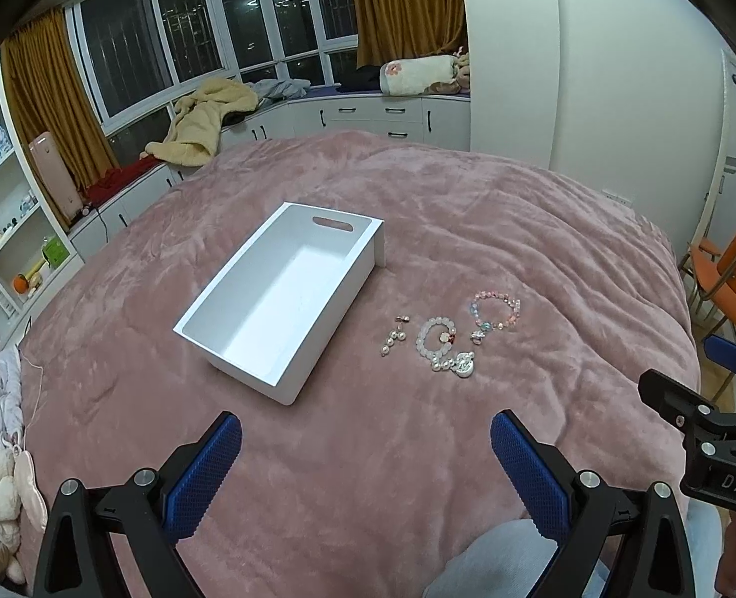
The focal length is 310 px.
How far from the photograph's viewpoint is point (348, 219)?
48.4cm

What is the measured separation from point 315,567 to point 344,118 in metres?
2.221

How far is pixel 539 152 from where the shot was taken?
1.093 meters

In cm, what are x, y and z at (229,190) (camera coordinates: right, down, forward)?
(-44.0, -35.8, 87.9)

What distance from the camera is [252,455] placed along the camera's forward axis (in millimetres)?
338

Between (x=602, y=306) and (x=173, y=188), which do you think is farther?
(x=173, y=188)

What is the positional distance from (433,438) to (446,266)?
293 millimetres

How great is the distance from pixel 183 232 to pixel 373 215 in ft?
1.805

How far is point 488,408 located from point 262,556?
0.327m

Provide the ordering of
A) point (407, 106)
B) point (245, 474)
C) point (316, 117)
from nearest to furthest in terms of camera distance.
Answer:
point (245, 474), point (407, 106), point (316, 117)

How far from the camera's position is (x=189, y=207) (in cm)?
86.9

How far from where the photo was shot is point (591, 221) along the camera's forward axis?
0.530 metres

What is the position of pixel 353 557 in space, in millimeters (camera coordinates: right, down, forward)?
(-15, 274, 243)

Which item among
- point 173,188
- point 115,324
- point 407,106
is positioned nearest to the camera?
point 115,324

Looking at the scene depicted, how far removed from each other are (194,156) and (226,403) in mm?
1685

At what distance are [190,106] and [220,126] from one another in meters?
0.484

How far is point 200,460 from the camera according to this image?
0.073 meters

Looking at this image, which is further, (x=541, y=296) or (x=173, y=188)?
(x=173, y=188)

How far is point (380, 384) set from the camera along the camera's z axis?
0.384 metres

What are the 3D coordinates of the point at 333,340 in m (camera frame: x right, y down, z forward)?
(-0.050, 0.060, 0.442)

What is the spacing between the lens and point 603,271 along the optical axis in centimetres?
44.4

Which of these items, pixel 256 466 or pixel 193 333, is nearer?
pixel 256 466

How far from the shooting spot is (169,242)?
0.738 meters
